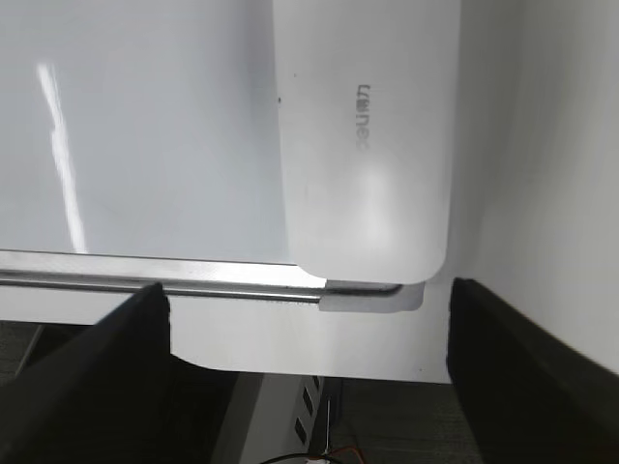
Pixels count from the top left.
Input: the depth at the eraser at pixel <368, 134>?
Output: approx. 171 mm
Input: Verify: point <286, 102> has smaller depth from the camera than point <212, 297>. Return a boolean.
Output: true
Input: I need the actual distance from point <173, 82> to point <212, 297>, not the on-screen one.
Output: approx. 105 mm
